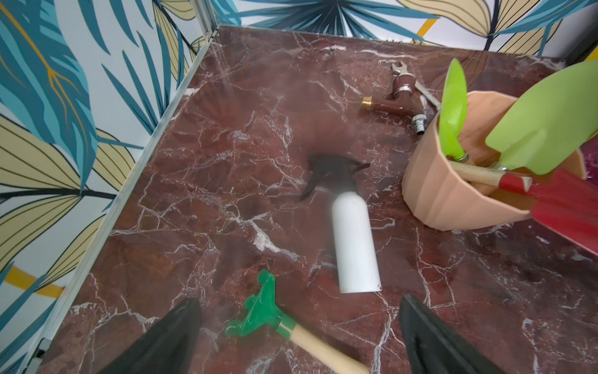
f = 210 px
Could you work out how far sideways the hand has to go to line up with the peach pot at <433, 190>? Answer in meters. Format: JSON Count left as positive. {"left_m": -0.151}
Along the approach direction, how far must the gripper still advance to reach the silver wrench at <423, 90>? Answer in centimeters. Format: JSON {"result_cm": 37.4}
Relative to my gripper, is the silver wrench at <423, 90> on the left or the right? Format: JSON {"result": "right"}
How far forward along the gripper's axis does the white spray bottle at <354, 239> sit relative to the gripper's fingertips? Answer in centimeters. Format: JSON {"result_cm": 13.5}
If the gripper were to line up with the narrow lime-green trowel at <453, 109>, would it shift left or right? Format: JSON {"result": "right"}
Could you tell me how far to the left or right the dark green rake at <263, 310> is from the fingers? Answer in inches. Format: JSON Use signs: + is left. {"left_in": 1.7}
